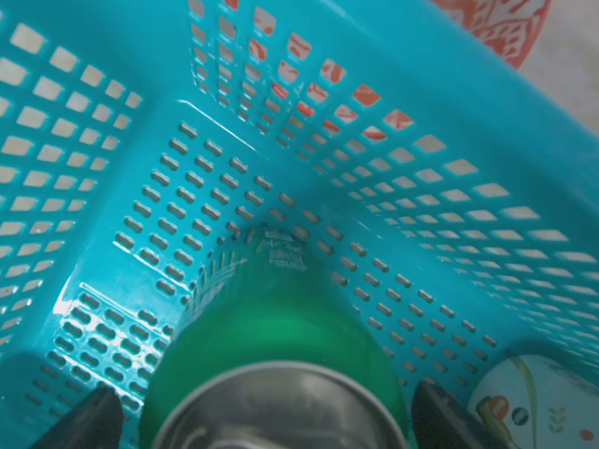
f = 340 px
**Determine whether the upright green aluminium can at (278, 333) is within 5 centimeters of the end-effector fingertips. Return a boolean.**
True

